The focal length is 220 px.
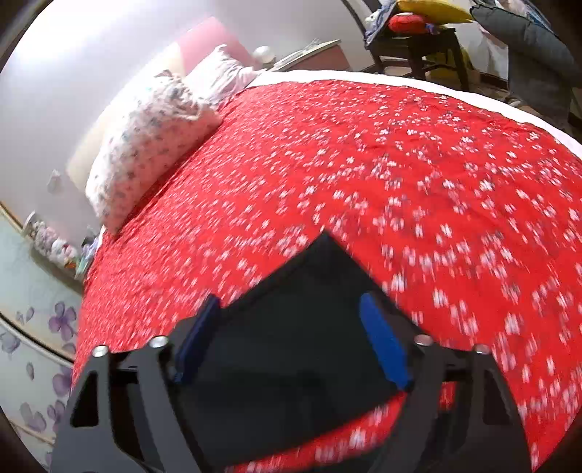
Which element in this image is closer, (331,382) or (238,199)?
(331,382)

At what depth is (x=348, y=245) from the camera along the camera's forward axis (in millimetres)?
183

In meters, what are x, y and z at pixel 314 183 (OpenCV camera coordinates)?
(0.027, -0.060, 0.250)

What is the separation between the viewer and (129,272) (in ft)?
1.494

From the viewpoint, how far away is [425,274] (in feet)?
0.439

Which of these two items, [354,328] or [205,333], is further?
[354,328]

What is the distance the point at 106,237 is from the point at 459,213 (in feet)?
4.581

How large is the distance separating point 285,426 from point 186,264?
0.261m

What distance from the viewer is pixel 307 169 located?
274 millimetres

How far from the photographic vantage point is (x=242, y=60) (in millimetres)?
1022

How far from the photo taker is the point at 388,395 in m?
0.101

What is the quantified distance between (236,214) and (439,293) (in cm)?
26.2

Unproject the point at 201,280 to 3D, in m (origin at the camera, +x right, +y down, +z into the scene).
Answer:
(-0.113, 0.056, 0.263)

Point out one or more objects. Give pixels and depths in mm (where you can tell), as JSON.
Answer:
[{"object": "pants", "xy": [291, 357], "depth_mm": 148}, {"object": "dark chair", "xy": [418, 40]}]

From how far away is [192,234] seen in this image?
1.141ft

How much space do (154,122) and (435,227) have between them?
0.832 meters

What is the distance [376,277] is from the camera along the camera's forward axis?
0.155 meters

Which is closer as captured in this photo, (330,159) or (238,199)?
(330,159)
